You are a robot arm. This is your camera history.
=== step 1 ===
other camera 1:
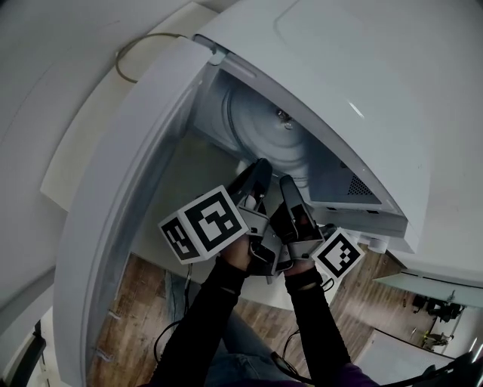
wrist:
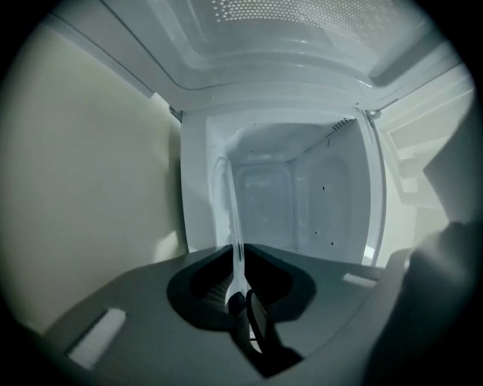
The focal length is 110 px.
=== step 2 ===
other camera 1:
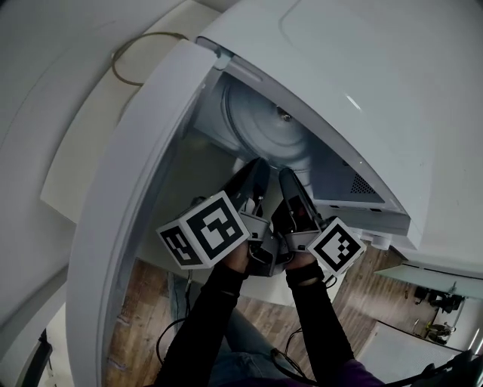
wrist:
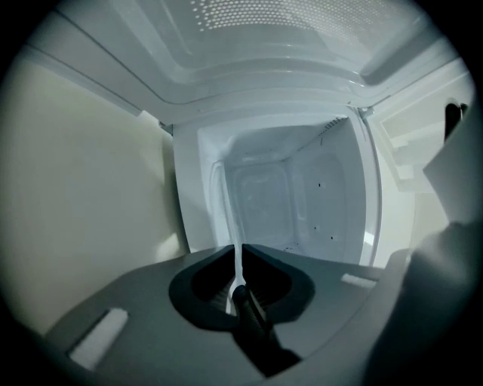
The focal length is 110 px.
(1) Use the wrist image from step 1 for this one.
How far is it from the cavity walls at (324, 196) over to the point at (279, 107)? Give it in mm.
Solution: 187
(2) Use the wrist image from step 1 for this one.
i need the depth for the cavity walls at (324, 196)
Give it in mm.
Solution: 194
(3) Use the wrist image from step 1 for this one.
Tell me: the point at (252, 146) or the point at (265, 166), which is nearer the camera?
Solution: point at (252, 146)
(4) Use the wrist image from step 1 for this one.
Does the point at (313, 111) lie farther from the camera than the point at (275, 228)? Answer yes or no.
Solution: No.
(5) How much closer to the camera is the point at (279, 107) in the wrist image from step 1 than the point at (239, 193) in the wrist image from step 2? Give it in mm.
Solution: 261
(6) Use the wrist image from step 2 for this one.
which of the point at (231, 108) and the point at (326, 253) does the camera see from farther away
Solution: point at (326, 253)
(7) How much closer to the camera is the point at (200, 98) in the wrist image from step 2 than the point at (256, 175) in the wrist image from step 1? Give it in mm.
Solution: 270
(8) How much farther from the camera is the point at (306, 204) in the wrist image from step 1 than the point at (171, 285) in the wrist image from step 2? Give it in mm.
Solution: 223
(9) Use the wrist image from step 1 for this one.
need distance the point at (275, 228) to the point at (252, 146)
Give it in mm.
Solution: 255
